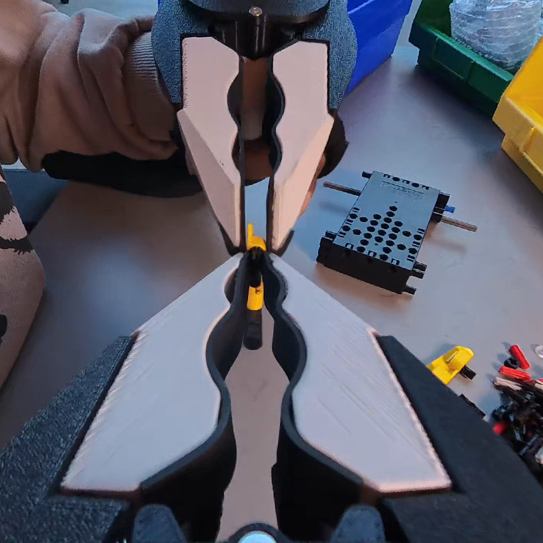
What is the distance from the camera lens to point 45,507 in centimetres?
5.8

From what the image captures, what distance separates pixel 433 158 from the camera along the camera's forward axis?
417 mm

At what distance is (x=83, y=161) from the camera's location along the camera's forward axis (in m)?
0.350

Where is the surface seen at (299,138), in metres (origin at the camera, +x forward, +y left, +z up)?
(0.167, -0.011, 0.054)

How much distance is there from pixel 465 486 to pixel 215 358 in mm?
54

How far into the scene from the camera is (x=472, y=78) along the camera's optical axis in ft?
1.574

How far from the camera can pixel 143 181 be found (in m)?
0.334

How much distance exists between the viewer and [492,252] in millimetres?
321

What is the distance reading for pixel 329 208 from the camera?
350 millimetres

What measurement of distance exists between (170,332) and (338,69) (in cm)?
14.6

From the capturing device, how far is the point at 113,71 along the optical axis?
296 millimetres

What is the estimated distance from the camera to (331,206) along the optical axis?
352 mm

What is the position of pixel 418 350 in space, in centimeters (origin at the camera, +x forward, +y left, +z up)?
(25.1, -9.2, -5.0)

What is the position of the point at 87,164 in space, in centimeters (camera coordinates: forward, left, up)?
(34.9, 15.9, 9.2)

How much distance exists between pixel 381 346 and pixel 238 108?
141 mm
